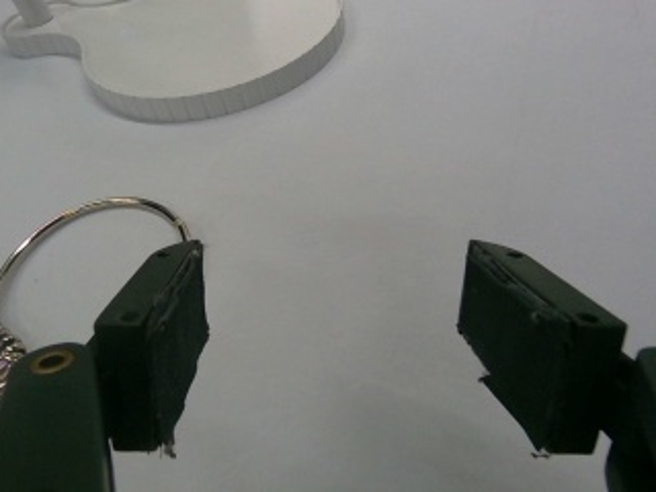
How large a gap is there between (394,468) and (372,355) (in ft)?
0.117

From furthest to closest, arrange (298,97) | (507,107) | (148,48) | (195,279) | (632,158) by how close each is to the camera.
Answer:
1. (148,48)
2. (298,97)
3. (507,107)
4. (632,158)
5. (195,279)

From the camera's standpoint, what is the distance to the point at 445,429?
0.139 metres

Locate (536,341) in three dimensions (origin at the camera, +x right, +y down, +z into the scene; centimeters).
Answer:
(3.5, 1.6, 7.7)

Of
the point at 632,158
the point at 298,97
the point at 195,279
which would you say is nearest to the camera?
the point at 195,279

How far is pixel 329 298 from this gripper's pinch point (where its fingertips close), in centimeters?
5.8

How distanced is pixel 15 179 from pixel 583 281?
27.0 cm

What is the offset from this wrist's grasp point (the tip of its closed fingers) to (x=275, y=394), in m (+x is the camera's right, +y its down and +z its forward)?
(-0.018, 0.043, 0.036)

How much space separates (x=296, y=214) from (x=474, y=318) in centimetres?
11.2

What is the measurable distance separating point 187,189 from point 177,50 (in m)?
0.110

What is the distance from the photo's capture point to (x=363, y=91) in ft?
0.797

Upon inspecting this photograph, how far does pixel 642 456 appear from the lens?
0.065m

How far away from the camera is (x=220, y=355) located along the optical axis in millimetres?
158

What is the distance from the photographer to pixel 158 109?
23.9 cm

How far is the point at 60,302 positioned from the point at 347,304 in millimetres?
119

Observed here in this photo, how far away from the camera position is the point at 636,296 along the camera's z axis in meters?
0.161

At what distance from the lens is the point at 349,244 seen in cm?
18.3

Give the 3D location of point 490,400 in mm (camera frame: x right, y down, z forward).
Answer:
(51, 48, 143)

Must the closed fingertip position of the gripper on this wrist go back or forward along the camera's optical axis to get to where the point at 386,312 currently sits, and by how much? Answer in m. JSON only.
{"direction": "forward", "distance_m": 0.051}

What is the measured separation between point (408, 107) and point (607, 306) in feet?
0.421

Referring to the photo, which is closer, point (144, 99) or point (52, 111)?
point (144, 99)

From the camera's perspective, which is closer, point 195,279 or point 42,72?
point 195,279

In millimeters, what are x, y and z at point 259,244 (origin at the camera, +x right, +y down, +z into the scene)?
(-29, 0, 187)

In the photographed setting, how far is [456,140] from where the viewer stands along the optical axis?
214 mm

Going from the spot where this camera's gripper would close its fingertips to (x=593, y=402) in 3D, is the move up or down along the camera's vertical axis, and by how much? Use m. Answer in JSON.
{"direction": "down", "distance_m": 0.018}

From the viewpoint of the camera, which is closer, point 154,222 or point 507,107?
point 154,222

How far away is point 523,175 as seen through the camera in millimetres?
198
